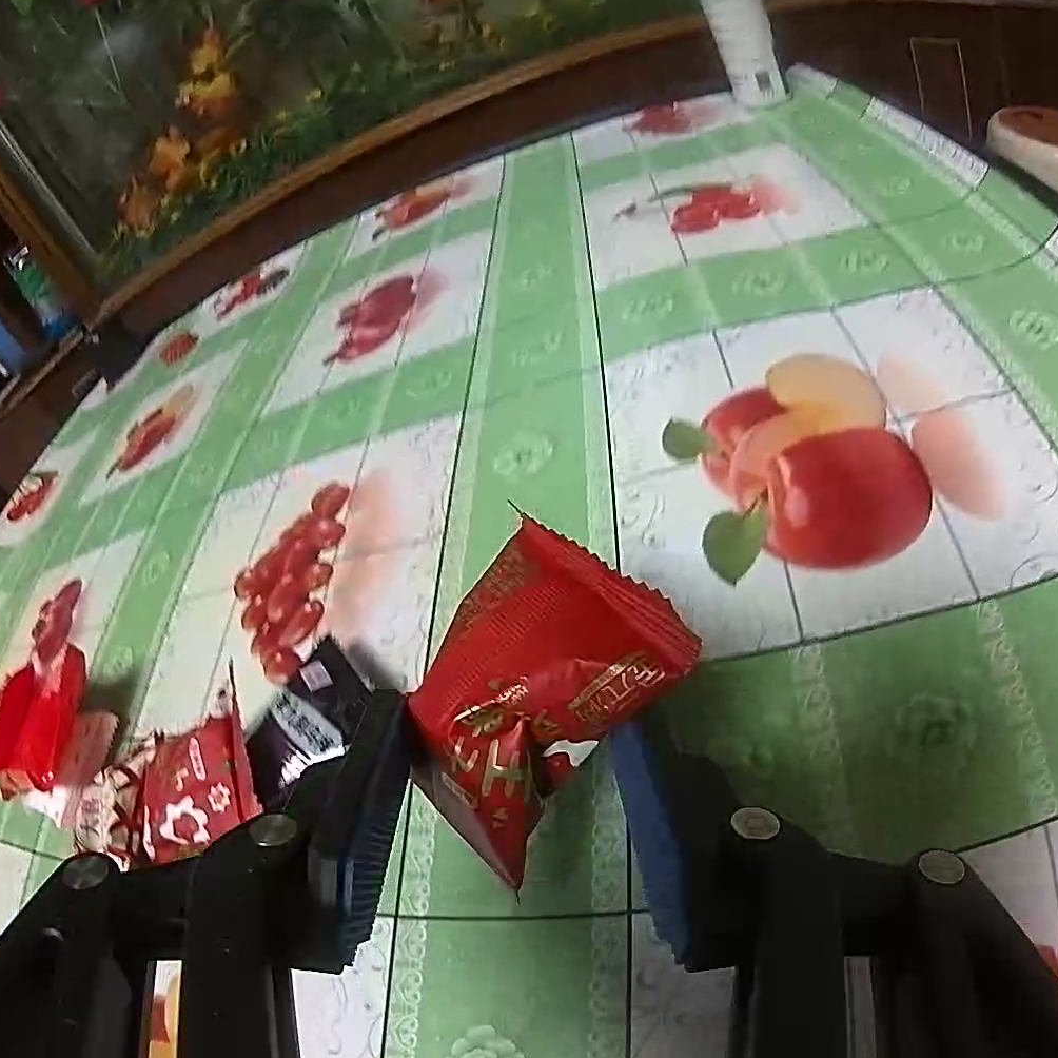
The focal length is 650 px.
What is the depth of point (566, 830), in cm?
14.2
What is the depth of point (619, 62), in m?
0.896
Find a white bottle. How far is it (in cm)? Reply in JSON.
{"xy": [750, 41], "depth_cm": 34.2}
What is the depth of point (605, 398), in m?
0.235
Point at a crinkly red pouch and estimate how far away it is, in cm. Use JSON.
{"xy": [556, 646], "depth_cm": 10.9}
